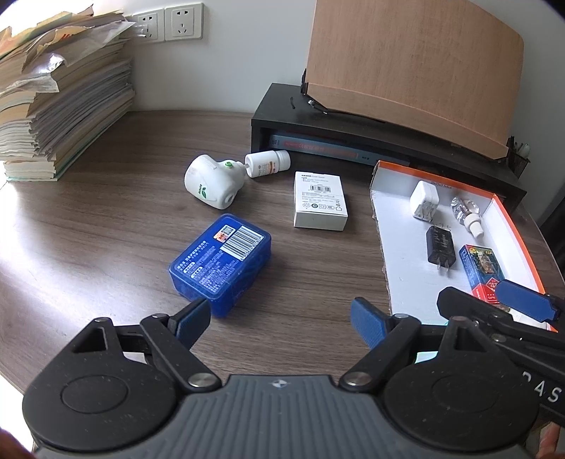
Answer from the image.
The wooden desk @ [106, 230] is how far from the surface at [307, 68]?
35.3 cm
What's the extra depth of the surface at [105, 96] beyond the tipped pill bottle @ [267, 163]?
5.4 cm
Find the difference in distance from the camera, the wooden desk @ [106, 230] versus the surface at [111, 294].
5.2 cm
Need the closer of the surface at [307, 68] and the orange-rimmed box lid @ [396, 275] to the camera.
the orange-rimmed box lid @ [396, 275]
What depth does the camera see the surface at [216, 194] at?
28.3 cm
